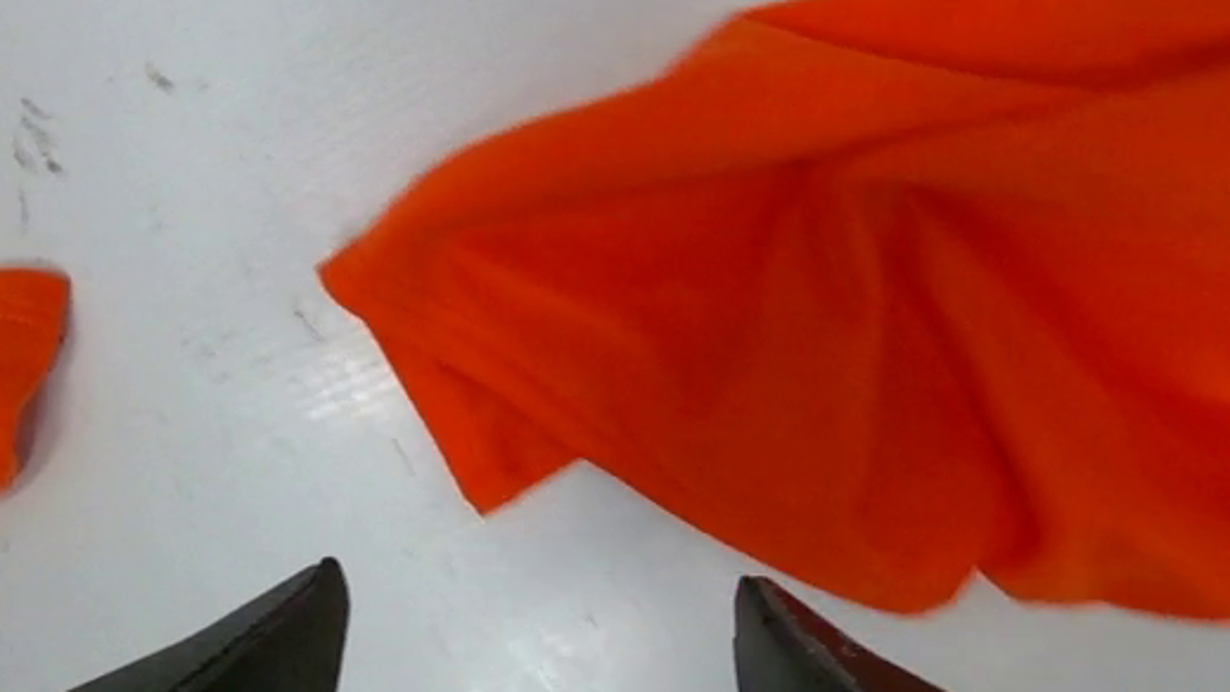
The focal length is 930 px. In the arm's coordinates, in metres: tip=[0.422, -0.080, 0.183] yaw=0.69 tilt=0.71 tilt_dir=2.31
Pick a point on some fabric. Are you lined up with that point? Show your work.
Fabric: pixel (934, 285)
Going straight down, the gripper lands at: (584, 451)
Gap right in the image ≈ 0.110 m
Gap up in the image ≈ 0.055 m
Image right, in the arm's axes = (cos(yaw), sin(yaw)) = (cos(0.69), sin(0.69)) = (0.771, 0.637)
Image up, in the arm's axes = (-sin(yaw), cos(yaw)) = (-0.637, 0.771)
Move = gap right × image right + gap up × image up = 0.110 × (0.771, 0.637) + 0.055 × (-0.637, 0.771) = (0.050, 0.112) m
New position = tip + move = (0.422, -0.080) + (0.050, 0.112) = (0.472, 0.032) m
Distance to move = √(0.050² + 0.112²) = 0.123 m
Lined up (within 0.02 m)? 0.123 ≥ 0.02, so no
